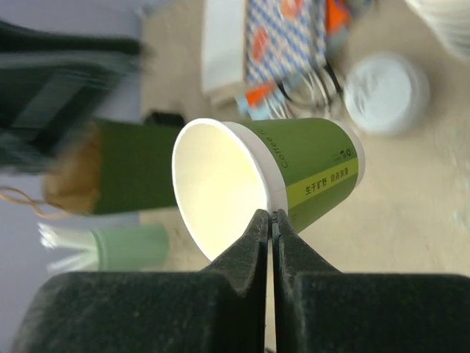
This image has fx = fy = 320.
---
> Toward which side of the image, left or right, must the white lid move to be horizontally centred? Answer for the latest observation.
left
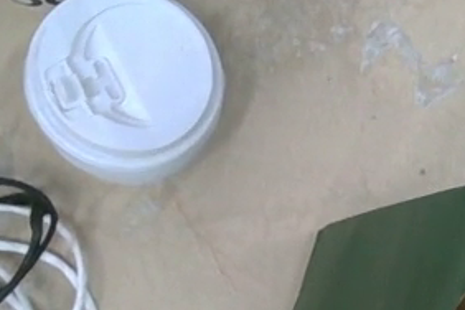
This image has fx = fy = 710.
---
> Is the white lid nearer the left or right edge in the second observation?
left
